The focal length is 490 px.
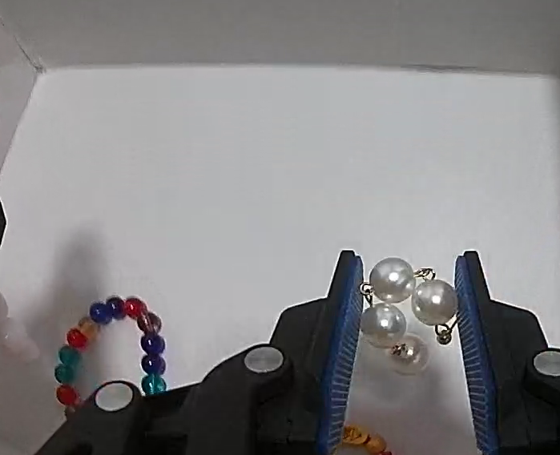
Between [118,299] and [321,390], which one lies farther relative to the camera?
[118,299]

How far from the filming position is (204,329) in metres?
0.210

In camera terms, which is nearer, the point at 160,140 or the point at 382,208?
the point at 382,208

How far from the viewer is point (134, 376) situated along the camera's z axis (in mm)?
208

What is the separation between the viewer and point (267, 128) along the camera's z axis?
9.29 inches

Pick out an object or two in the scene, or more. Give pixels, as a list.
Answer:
- multicoloured bead bracelet (111, 355)

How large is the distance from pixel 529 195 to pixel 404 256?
0.063m

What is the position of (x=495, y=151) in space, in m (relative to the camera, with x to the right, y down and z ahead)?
(0.097, -0.033, 0.207)

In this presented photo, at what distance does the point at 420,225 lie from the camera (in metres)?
0.204

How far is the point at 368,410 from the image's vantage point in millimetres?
183

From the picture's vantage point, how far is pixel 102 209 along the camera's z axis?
24.1cm

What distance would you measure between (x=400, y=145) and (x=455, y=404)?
11.7cm

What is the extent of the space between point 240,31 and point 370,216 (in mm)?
109

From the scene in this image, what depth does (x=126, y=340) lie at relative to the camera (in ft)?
0.703

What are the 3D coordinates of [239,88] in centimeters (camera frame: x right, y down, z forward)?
(-2.3, -7.0, 24.8)

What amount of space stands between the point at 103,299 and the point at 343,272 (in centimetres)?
15.0

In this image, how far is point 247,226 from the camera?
0.727 ft
